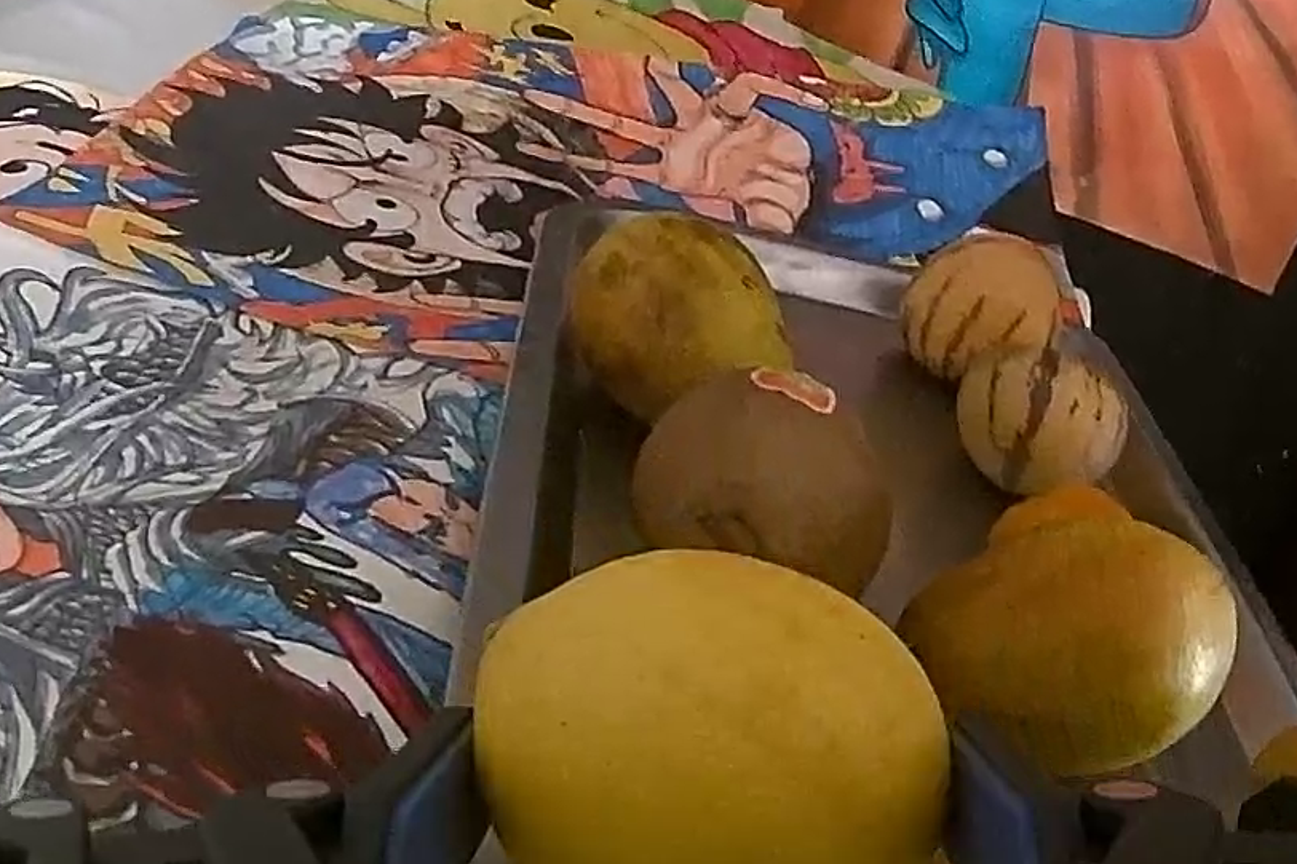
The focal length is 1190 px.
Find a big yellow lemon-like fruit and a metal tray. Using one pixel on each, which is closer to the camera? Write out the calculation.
Big yellow lemon-like fruit: pixel (714, 756), depth ≈ 12.2 cm
Metal tray: pixel (555, 511), depth ≈ 26.0 cm
Comparison: 12.2 < 26.0
Answer: big yellow lemon-like fruit
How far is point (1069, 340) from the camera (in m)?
0.414
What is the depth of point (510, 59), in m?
0.496
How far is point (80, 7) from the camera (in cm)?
45.7
